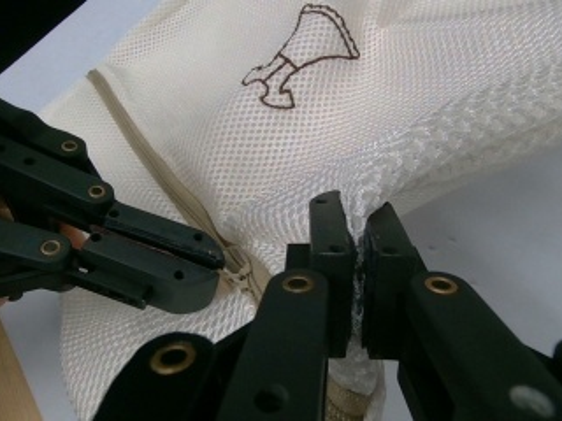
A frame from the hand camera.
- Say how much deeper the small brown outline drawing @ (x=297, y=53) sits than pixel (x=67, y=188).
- Approximately 0.085 m
